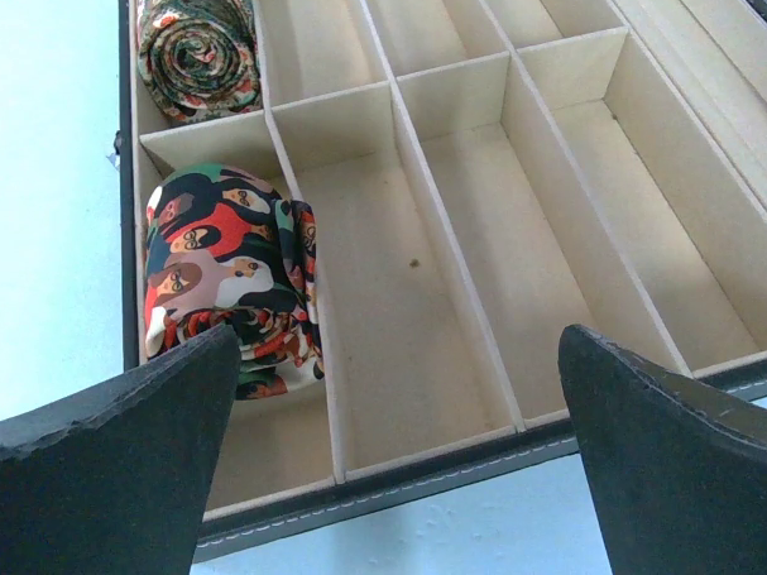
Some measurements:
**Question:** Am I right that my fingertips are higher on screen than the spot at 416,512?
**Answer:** yes

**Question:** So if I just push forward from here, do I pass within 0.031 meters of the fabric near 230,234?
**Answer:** no

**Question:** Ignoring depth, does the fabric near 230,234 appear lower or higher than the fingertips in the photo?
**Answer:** higher

